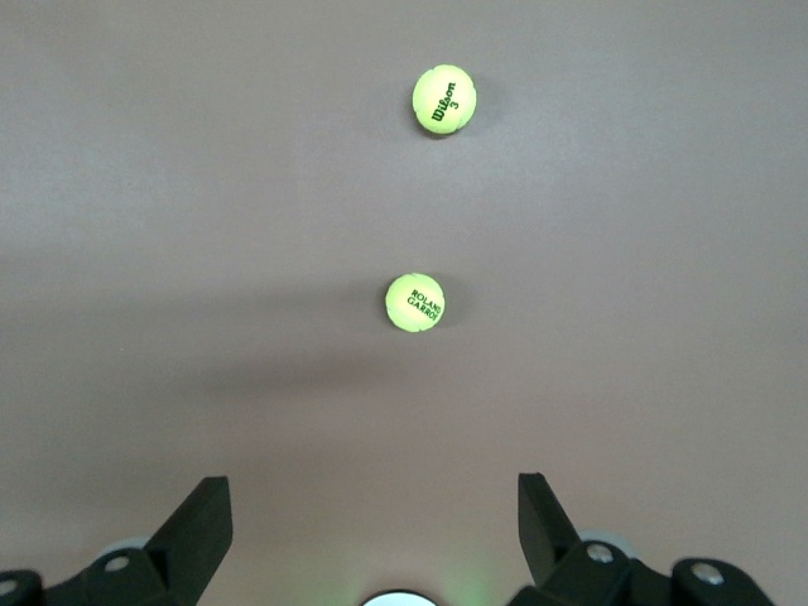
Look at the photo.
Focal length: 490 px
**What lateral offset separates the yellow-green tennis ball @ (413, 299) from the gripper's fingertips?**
22 mm to the right

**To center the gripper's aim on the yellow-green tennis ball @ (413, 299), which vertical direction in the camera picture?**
up

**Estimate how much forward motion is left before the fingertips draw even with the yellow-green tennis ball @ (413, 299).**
393 mm

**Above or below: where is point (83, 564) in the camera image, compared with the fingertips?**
below

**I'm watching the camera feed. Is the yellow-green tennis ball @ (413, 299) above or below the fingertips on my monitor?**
above

